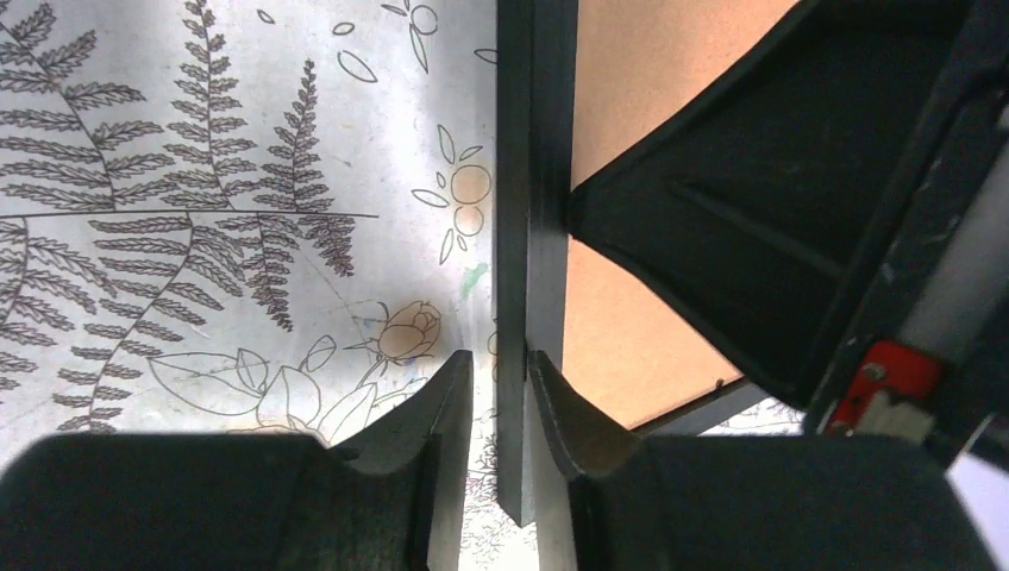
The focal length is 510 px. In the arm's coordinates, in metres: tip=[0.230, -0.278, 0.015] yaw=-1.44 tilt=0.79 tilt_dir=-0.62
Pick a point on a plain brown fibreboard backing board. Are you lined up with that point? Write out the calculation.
Plain brown fibreboard backing board: at (657, 44)
Spot straight below the gripper: (479, 342)
Offset right in the image ≈ 0.060 m
Offset up in the image ≈ 0.087 m
Image right, in the arm's axes = (cos(yaw), sin(yaw)) = (cos(-1.44), sin(-1.44)) = (0.130, -0.991)
Image up, in the arm's axes = (-sin(yaw), cos(yaw)) = (0.991, 0.130)
Move = offset right * image right + offset up * image up = 0.060 * (0.130, -0.991) + 0.087 * (0.991, 0.130) = (0.094, -0.048) m
New position = tip + move = (0.230, -0.278) + (0.094, -0.048) = (0.324, -0.326) m
Distance to move = sqrt(0.094^2 + (-0.048)^2) = 0.106 m
Lined up (within 0.02 m)? 0.106 >= 0.02, so no
